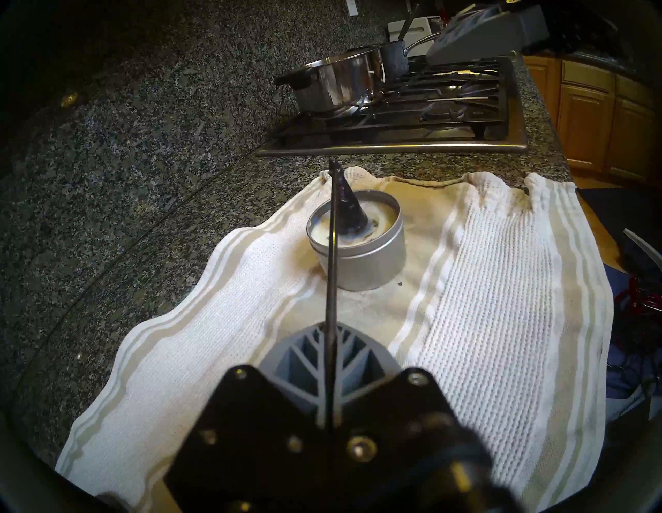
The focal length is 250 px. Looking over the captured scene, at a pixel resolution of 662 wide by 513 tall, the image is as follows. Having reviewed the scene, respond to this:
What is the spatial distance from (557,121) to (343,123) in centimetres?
152.2

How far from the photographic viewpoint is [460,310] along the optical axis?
174 mm

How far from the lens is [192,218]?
422 mm

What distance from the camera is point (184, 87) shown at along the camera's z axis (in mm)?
429

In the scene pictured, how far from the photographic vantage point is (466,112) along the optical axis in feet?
1.260

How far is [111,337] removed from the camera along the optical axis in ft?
0.859

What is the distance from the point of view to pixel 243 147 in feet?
1.897

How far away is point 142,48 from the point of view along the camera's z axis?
1.105 ft

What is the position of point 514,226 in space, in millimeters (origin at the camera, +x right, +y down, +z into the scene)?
(164, -27, 207)

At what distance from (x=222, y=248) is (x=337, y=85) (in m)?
0.377

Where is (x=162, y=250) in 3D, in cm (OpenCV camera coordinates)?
(-26.5, -1.1, 37.2)

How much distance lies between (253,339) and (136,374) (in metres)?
0.121

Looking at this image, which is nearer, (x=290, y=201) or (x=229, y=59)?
(x=290, y=201)

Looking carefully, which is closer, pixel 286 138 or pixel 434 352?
pixel 434 352

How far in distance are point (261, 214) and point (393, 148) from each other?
231mm

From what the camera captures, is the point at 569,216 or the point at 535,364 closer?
the point at 535,364

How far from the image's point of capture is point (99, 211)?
0.359m

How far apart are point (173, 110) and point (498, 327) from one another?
59.1 centimetres

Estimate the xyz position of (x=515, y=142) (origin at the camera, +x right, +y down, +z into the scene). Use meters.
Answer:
(0.254, -0.159, 0.307)

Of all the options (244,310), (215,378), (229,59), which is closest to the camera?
(215,378)

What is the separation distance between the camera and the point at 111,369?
227 mm

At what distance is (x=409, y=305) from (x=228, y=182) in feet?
1.452

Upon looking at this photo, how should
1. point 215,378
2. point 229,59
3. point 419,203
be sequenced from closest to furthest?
1. point 215,378
2. point 419,203
3. point 229,59
